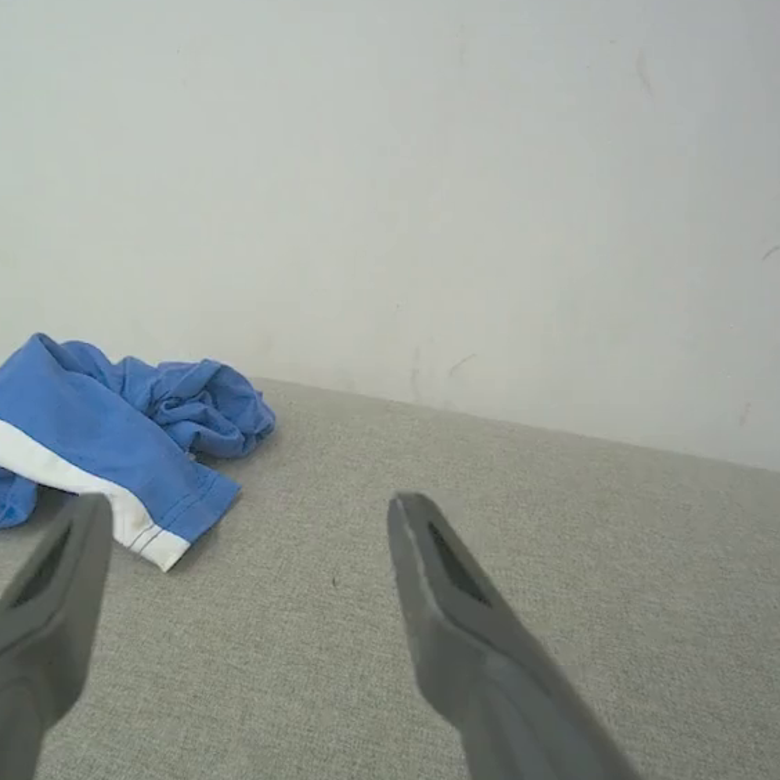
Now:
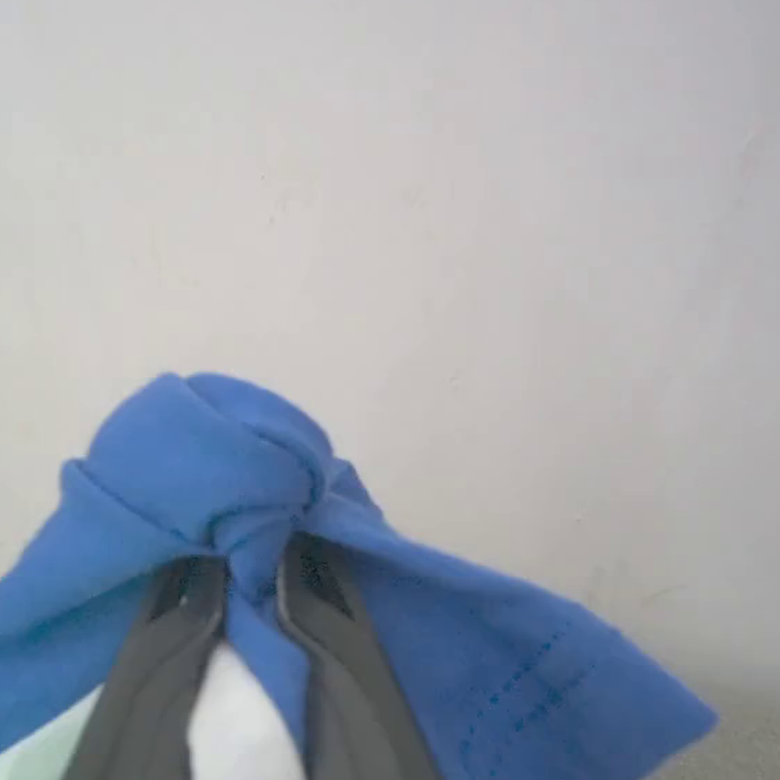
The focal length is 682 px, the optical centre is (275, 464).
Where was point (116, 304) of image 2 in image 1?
[87, 150]
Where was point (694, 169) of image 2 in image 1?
[440, 32]
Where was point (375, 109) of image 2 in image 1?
[251, 1]
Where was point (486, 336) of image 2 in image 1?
[328, 158]
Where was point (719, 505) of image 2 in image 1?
[489, 280]
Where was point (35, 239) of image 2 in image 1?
[33, 103]
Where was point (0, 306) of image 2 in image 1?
[5, 157]
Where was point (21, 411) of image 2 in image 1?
[15, 245]
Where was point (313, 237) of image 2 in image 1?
[216, 91]
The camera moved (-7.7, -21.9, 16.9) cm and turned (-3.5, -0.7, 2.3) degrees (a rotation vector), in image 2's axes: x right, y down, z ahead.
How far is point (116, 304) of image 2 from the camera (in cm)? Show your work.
Same point in image 1: (87, 150)
Lens distortion: small
Without the rotation = (87, 150) rotated by (3.5, 0.7, -2.3) degrees = (77, 107)
Parallax in y = 107 - 304 = -197 px
Pixels from centre = 107 - 464 = -357 px
Depth = (focal length * move down - pixels from centre * move ahead) / parallax = (682 * (-21.9) - (-357) * 16.9) / (-197) = (-14935.8 - (-6033.3)) / (-197) = -8902.5 / (-197) = 45.2 cm
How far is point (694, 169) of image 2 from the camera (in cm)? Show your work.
Same point in image 1: (440, 32)
Lens distortion: too large to triangulate
Depth by eye: about 30.2 cm
